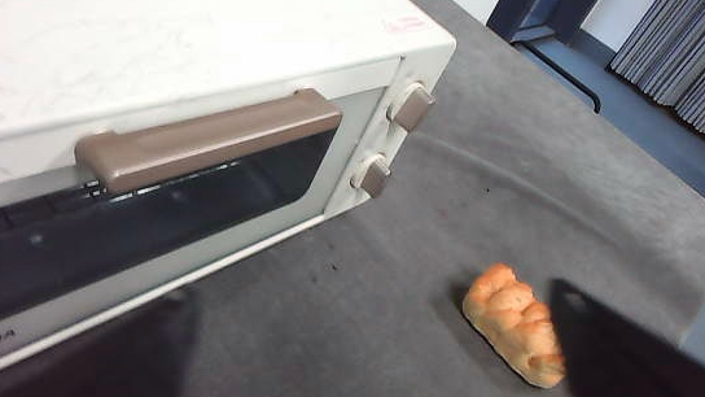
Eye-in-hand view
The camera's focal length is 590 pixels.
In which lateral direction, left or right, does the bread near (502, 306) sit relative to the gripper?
Right
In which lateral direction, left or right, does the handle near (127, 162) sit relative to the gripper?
Left
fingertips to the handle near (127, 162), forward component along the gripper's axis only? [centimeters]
12.0 cm
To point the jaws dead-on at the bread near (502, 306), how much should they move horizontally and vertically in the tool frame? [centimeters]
10.5 cm to the right; 21.8 cm down
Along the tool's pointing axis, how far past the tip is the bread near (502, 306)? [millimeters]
312 mm
